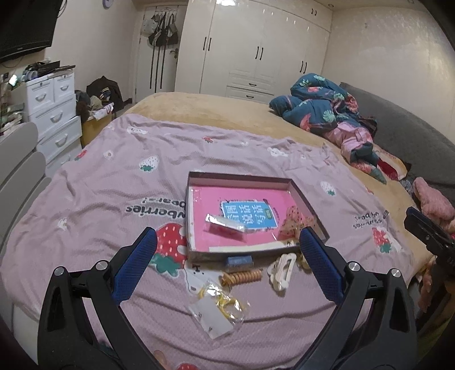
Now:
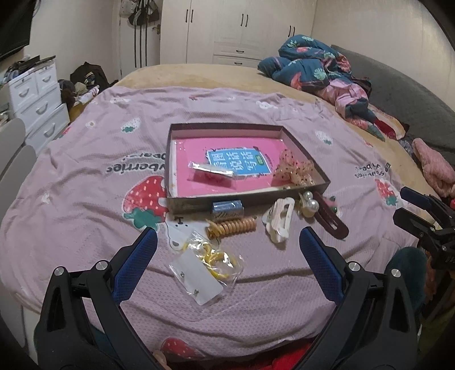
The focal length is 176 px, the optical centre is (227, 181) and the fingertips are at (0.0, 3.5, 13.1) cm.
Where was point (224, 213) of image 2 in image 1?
[236, 266]
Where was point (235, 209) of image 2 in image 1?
[246, 263]
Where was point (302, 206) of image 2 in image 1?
[302, 260]
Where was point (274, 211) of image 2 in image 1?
[278, 265]
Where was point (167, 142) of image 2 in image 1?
[186, 190]
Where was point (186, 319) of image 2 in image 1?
[200, 349]
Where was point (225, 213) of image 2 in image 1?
[237, 266]
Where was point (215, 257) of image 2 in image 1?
[227, 302]
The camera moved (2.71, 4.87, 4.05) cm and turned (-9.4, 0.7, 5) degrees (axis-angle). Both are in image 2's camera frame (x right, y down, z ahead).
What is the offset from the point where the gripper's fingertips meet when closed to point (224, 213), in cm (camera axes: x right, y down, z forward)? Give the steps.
In image 1: (236, 266)
Lens distortion: too large to triangulate
Depth ≈ 24.3 cm
Right of the camera = (x - centre x) × depth / focal length = (224 - 227) × 24.3 / 176 = -0.4 cm
Down from the camera = (y - centre y) × depth / focal length = (213 - 181) × 24.3 / 176 = 4.4 cm
From the fingertips = (right, down, depth) - fingertips = (-0.4, 4.4, 24.3) - (0.0, 3.5, 13.1) = (-0.4, 0.9, 11.2) cm
Between the fingers? no
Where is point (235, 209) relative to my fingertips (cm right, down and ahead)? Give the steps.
In image 1: (246, 263)
Lens distortion: too large to triangulate
Depth ≈ 24.6 cm
Right of the camera = (x - centre x) × depth / focal length = (235 - 227) × 24.6 / 176 = 1.1 cm
Down from the camera = (y - centre y) × depth / focal length = (209 - 181) × 24.6 / 176 = 3.9 cm
From the fingertips = (right, down, depth) - fingertips = (1.1, 3.9, 24.6) - (0.0, 3.5, 13.1) = (1.1, 0.4, 11.5) cm
Between the fingers? no
